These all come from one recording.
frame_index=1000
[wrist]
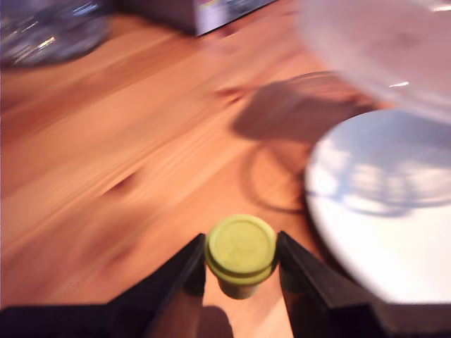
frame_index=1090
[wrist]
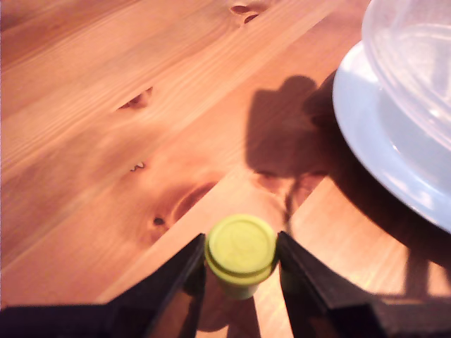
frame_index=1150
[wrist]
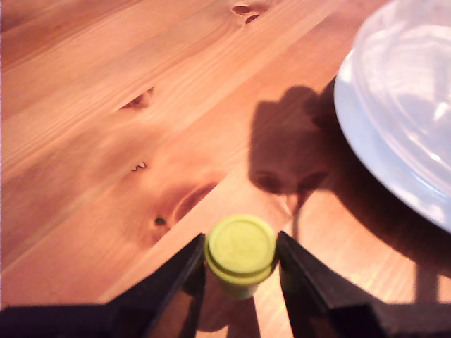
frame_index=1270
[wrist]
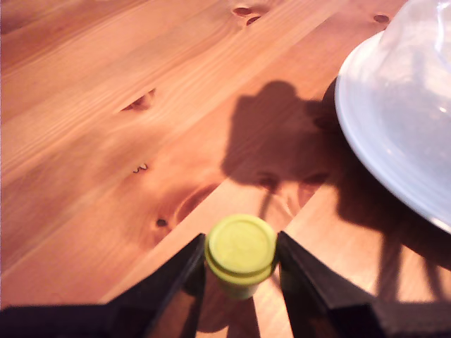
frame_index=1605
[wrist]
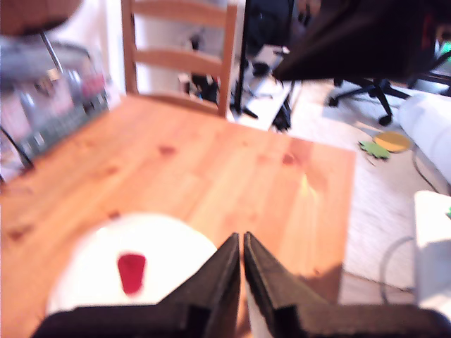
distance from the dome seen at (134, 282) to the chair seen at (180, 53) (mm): 669
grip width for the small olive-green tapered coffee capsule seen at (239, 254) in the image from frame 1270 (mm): 28
